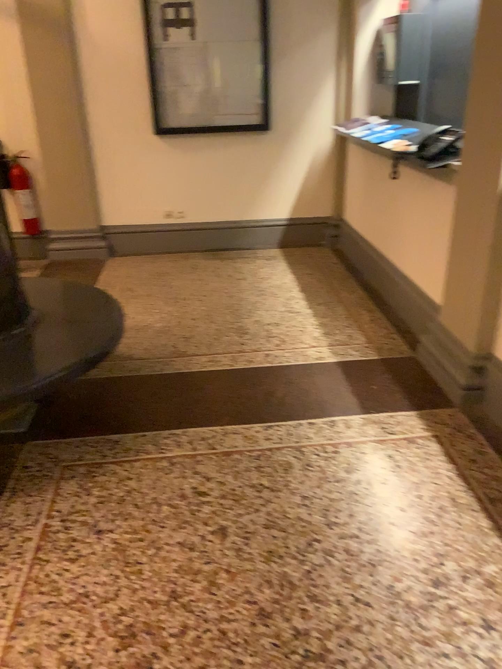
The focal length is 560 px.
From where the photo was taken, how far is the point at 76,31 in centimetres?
426

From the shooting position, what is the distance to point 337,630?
1550mm

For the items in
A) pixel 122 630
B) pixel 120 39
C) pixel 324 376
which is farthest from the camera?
pixel 120 39

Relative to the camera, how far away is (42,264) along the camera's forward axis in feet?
15.2

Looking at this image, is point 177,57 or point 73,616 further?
point 177,57

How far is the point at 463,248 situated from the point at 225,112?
2695 millimetres

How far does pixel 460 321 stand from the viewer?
2.71m

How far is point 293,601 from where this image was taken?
64.5 inches

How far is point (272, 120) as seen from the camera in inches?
182

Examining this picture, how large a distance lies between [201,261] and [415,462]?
2.90m

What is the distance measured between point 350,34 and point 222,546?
159 inches

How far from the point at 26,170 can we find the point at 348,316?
296 centimetres

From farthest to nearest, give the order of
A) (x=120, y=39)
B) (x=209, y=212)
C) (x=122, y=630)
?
(x=209, y=212)
(x=120, y=39)
(x=122, y=630)

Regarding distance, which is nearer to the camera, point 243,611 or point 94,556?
point 243,611

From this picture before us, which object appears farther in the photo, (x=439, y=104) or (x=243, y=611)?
(x=439, y=104)

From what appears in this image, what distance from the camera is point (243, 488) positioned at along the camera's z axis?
2.10 meters

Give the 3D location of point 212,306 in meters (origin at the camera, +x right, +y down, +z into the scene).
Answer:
(-0.26, -0.15, 3.77)

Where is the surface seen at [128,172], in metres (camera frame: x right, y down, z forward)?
(-1.04, -1.32, 4.74)

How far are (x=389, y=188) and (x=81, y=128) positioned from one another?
2.51m

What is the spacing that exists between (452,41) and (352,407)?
2.65 metres

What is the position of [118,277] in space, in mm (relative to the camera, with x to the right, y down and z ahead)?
(-1051, -399, 4418)

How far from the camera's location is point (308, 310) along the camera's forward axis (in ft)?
12.0

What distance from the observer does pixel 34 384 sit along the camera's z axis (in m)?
2.02
